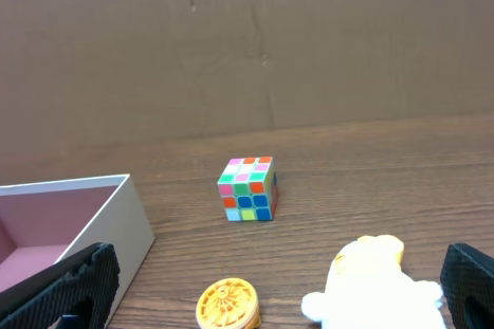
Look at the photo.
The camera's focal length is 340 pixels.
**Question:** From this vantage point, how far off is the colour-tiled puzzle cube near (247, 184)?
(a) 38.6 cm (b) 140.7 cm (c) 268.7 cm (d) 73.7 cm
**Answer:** (a)

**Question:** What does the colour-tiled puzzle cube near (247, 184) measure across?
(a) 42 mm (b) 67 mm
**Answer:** (b)

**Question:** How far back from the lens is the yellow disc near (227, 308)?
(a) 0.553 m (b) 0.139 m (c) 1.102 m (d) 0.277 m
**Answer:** (d)

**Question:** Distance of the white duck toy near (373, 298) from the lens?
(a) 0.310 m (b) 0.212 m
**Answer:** (b)

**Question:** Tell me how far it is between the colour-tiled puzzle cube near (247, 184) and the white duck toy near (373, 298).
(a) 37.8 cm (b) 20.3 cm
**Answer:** (b)

